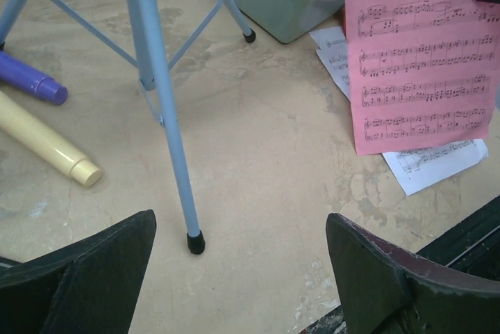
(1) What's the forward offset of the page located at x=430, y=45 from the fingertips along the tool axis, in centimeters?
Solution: 33.2 cm
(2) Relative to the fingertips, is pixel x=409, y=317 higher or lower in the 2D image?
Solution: lower
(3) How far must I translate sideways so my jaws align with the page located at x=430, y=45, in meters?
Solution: 0.256 m right
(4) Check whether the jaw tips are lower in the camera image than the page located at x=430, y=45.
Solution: yes
